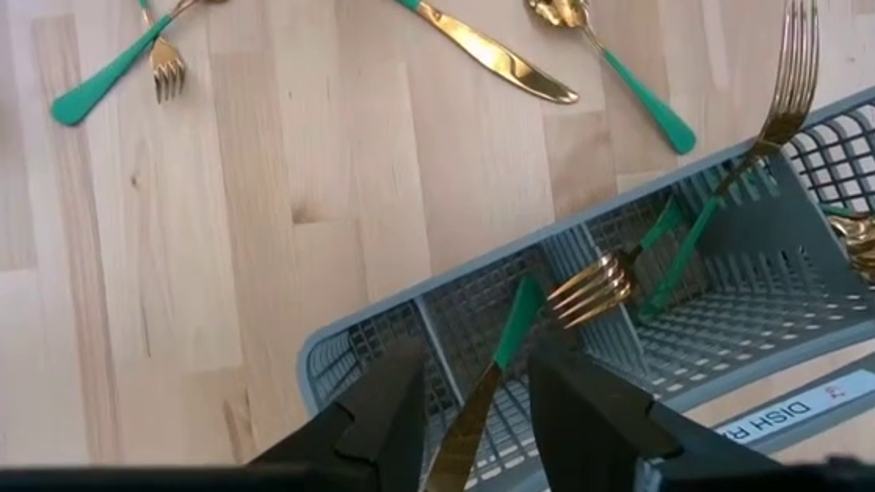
1. How far should the hand move laterally to line up with the caddy at [744, 298]? Use a full sentence.
With respect to the gripper tips, the lateral displacement of the caddy at [744, 298] is 17.6 cm to the right.
2. How far ahead along the tool axis is the caddy at [744, 298] from the TCP? Use a full sentence.
The forward offset of the caddy at [744, 298] from the gripper's fingertips along the tool axis is 18.6 cm.
